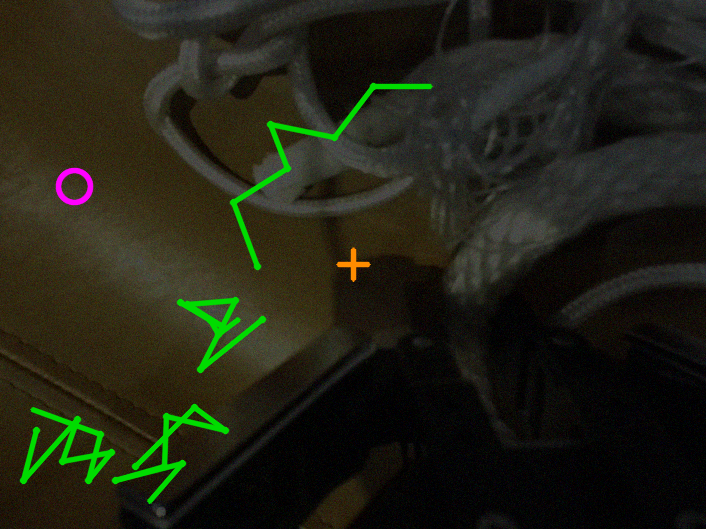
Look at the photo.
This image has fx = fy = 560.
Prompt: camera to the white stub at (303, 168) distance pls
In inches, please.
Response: 6.3 inches.

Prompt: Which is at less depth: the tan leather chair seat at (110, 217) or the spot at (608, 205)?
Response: The spot at (608, 205).

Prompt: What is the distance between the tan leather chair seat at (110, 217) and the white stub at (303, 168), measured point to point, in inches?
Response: 2.9 inches.

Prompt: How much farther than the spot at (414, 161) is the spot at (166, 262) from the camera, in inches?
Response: 1.7 inches.

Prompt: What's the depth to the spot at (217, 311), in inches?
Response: 7.3 inches.

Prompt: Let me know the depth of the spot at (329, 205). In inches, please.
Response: 6.5 inches.

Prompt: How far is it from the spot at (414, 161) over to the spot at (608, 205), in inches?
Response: 1.9 inches.

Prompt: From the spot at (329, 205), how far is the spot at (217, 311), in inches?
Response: 2.1 inches.

